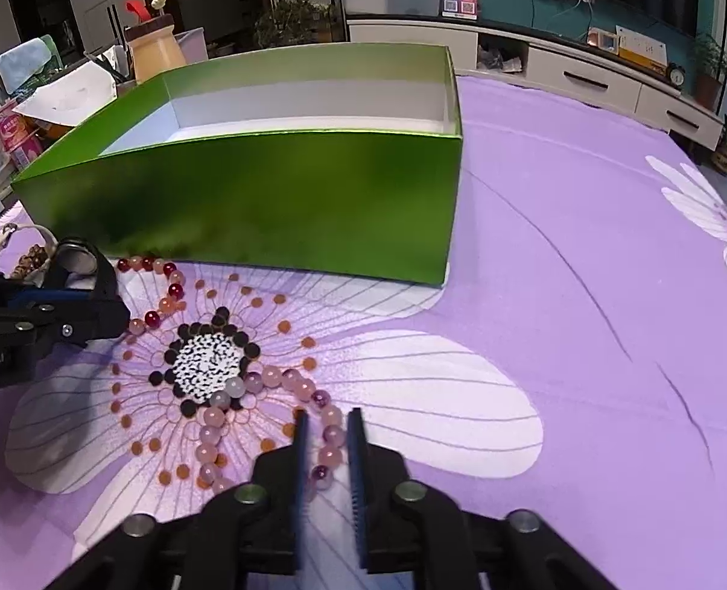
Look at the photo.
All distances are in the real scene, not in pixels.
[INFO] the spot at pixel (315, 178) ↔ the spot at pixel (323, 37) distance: 197.8 centimeters
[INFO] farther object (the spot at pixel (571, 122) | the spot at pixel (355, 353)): the spot at pixel (571, 122)
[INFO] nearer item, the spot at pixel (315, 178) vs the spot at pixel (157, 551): the spot at pixel (157, 551)
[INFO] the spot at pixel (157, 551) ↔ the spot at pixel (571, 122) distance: 45.7 centimeters
